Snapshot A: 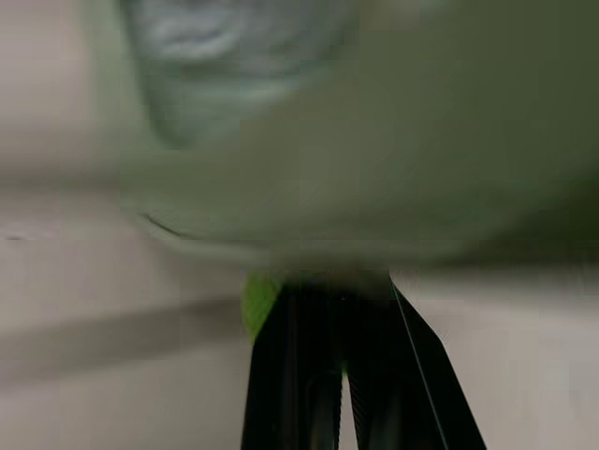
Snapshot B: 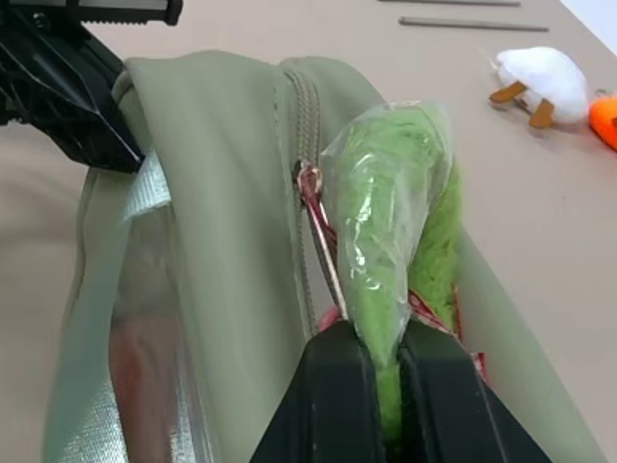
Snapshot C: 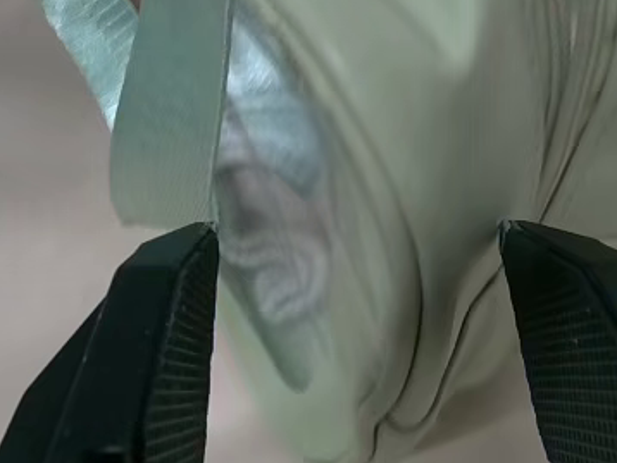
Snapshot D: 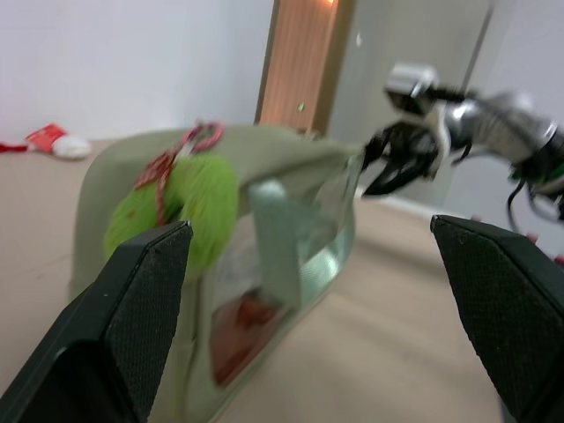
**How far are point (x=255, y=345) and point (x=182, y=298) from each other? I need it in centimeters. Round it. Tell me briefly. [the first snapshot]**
Straight line: 5 centimetres.

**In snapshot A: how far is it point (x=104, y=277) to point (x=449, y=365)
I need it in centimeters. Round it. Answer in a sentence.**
The distance is about 9 centimetres.

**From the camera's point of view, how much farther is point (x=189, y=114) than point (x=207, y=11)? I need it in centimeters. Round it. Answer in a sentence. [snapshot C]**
Point (x=189, y=114) sits 4 centimetres further back.

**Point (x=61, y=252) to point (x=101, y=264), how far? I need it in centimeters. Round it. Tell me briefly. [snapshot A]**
1 centimetre

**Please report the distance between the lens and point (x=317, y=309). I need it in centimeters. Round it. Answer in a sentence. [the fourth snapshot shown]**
It's 33 centimetres away.

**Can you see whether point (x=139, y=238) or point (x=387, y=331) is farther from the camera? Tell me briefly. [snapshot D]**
Point (x=387, y=331), I'd say.

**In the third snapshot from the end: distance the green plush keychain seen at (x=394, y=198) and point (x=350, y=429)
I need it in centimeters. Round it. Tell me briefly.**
Best guess: 4 centimetres.

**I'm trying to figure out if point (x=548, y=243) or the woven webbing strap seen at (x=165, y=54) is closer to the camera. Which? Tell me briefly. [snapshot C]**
Should be point (x=548, y=243).

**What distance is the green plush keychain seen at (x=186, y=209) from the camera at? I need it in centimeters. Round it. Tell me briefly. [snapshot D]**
Maybe 12 centimetres.

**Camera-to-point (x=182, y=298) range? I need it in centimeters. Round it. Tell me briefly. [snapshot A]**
Roughly 11 centimetres from the viewpoint.

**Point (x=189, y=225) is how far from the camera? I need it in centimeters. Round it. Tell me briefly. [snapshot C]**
Approximately 9 centimetres.

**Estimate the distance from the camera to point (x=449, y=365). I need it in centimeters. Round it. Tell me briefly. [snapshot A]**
6 centimetres.

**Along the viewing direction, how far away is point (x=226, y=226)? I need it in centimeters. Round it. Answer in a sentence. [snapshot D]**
That's 13 centimetres.

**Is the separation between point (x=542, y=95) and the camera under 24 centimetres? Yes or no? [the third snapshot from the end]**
No

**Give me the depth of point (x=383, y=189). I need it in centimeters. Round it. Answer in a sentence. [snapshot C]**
I'd say 8 centimetres.

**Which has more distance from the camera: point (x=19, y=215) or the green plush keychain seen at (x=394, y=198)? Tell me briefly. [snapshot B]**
Point (x=19, y=215), by depth.

